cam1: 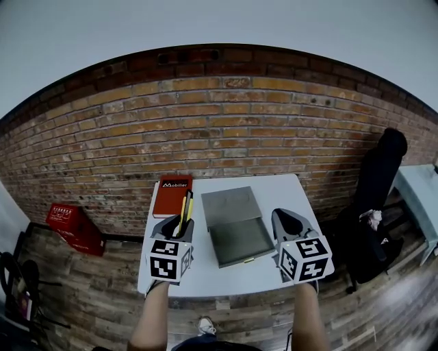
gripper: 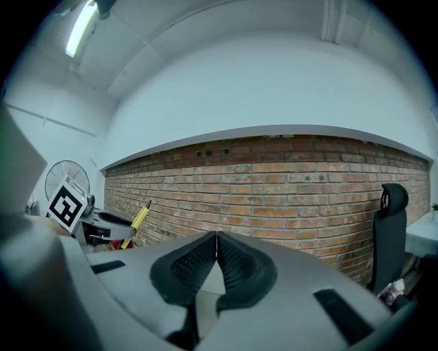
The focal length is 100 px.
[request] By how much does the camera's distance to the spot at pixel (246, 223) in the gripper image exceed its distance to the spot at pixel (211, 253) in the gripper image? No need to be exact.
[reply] 41 cm
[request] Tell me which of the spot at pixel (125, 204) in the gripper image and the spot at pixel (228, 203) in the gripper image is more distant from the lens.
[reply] The spot at pixel (125, 204) in the gripper image
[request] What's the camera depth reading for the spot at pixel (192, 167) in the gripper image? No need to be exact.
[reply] 67 cm
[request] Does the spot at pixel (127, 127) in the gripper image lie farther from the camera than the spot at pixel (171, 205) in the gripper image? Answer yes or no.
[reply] Yes
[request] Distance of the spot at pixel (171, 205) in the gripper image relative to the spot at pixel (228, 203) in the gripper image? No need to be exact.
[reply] 42 cm
